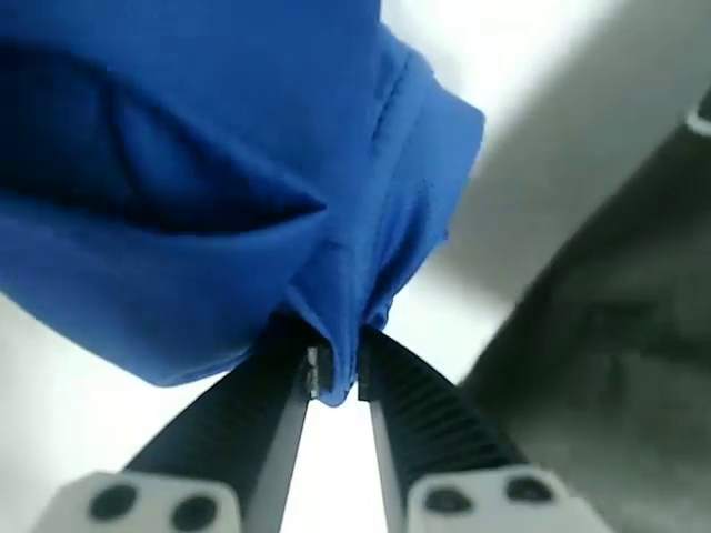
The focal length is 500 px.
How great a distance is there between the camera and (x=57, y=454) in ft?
0.693

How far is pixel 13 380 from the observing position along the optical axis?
0.194 m

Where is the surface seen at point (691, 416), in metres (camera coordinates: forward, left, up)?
(0.096, -0.062, -0.029)

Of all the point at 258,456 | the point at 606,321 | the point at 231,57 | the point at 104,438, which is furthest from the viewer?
the point at 104,438

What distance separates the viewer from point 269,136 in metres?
0.132

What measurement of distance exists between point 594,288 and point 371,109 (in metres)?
0.069

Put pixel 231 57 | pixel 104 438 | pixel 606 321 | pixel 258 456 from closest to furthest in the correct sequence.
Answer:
pixel 258 456 → pixel 606 321 → pixel 231 57 → pixel 104 438

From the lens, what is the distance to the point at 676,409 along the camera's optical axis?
97 millimetres

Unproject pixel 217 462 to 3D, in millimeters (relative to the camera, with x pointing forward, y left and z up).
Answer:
(83, 25, -32)

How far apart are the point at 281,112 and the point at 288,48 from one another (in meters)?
0.016

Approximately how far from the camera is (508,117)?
5.47 inches

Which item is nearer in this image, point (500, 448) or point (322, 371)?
point (500, 448)

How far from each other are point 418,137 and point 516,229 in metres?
0.045

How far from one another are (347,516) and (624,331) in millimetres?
161

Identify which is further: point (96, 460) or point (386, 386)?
point (96, 460)

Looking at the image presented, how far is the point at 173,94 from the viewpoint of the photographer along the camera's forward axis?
0.422 feet

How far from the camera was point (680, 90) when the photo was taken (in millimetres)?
133

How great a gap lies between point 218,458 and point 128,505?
1.6 cm

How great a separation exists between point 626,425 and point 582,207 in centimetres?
7.0

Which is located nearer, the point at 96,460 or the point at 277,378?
the point at 277,378

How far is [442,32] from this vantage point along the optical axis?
13.0 cm

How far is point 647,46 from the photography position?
129mm

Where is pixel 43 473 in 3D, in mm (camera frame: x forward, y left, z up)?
(217, 140, -90)
